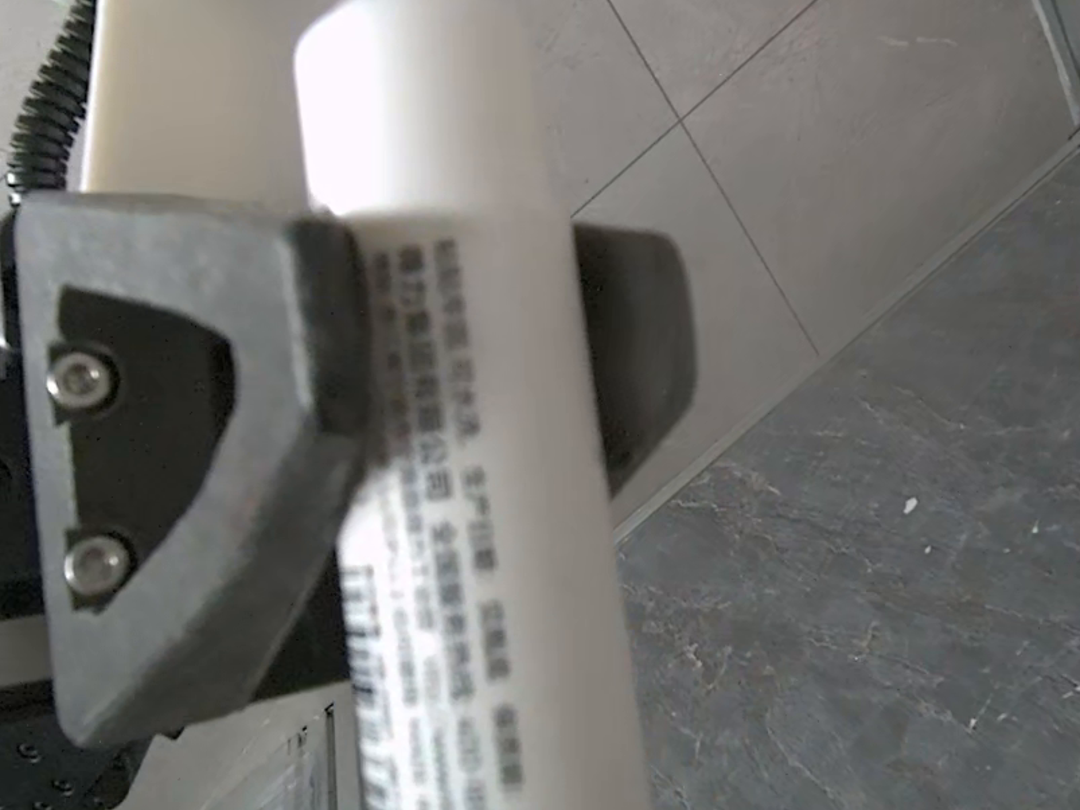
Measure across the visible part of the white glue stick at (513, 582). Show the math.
Real span ≈ 2.2 cm
Opposite edges: (344, 602), (615, 571)
Apparent span = √((615 − 344)² + (602 − 571)²) = 273 px
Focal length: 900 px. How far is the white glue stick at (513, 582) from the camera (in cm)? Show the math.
Distance = focal length × real span ÷ apparent span = 900 × 2.2 ÷ 273 = 7.3 cm
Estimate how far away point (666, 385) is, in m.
0.080
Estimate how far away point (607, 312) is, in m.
0.082
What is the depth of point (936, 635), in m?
0.448
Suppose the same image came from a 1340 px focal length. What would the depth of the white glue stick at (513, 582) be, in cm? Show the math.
Distance = focal length × real span ÷ apparent span = 1340 × 2.2 ÷ 273 = 10.8 cm
